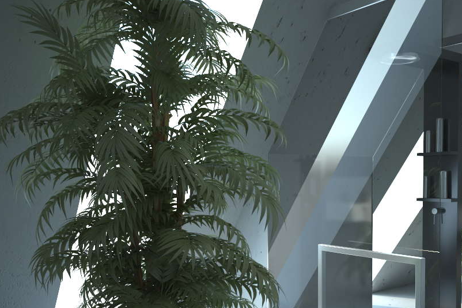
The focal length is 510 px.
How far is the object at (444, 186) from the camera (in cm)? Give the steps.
Endpoints: (444, 170), (444, 198)
True size ≈ 17.8 cm
Apparent size = 198 - 170 = 28 px
Distance = focal length × true size / apparent size = 510 × 17.8 / 28 = 324.2 cm
